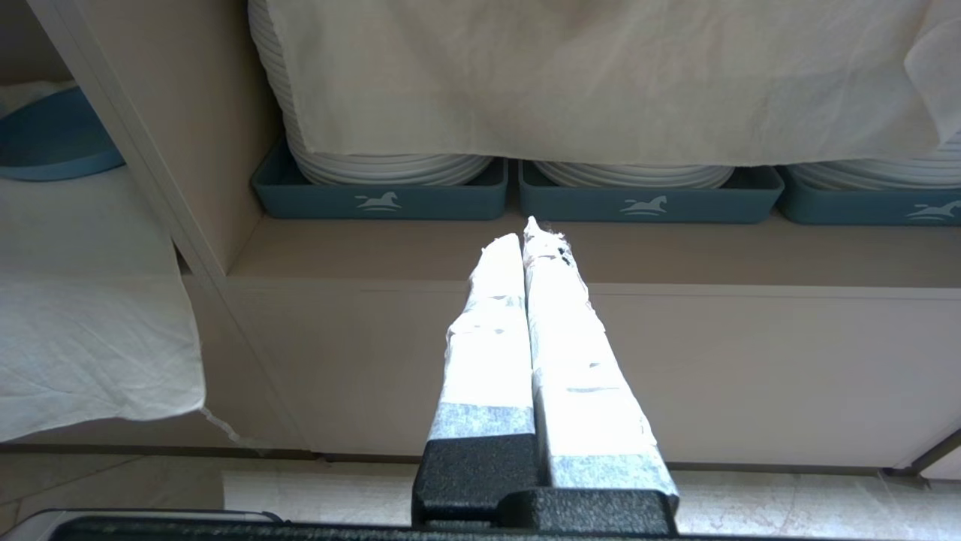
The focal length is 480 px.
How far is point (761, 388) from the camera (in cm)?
51.6
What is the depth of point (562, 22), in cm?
35.3
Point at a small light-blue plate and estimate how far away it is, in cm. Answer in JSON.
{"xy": [58, 147], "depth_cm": 45.7}
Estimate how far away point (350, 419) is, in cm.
58.6
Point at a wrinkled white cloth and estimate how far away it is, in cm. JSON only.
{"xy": [98, 325], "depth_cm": 43.1}
